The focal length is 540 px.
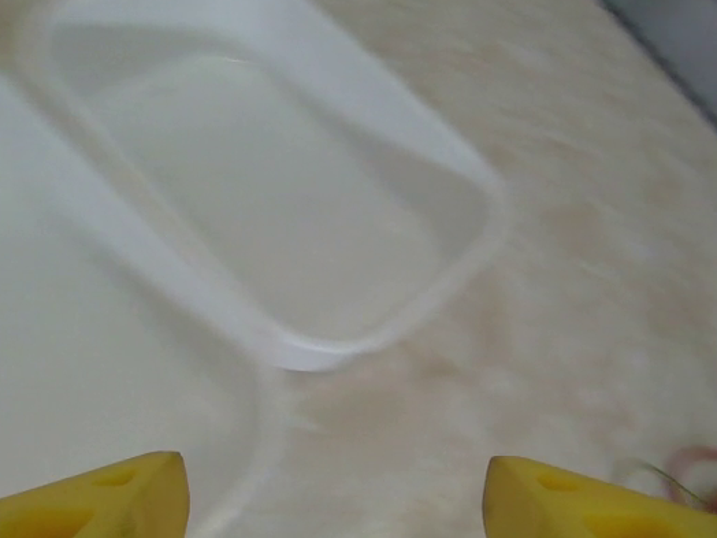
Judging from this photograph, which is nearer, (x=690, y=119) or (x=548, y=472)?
(x=548, y=472)

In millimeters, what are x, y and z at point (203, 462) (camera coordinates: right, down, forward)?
(-71, 89, 241)

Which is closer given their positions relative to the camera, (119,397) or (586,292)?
(119,397)

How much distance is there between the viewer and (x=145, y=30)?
32.1 centimetres

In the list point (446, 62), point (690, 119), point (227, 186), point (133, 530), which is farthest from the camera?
point (690, 119)

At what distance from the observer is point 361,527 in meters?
0.250

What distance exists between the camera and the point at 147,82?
0.337m

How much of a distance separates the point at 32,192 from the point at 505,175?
0.306m

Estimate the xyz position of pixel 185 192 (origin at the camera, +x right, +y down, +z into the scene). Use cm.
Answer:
(-10.0, -4.4, 30.8)

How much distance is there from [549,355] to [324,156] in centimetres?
18.8

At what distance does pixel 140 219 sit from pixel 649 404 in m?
0.311

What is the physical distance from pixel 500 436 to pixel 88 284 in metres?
0.231

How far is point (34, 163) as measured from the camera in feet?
0.844

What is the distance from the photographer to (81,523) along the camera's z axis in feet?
0.223

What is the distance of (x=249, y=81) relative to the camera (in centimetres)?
36.5

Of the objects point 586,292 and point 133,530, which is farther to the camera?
point 586,292

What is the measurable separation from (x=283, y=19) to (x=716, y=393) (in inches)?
14.49

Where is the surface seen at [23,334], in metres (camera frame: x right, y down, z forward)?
(-0.157, 0.031, 0.243)

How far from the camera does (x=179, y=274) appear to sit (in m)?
0.226

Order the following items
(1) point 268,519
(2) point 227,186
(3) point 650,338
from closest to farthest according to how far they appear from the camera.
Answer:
(1) point 268,519 → (2) point 227,186 → (3) point 650,338

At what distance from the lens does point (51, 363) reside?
0.241 m

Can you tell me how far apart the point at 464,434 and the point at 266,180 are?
0.188 m

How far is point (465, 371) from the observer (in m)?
0.309
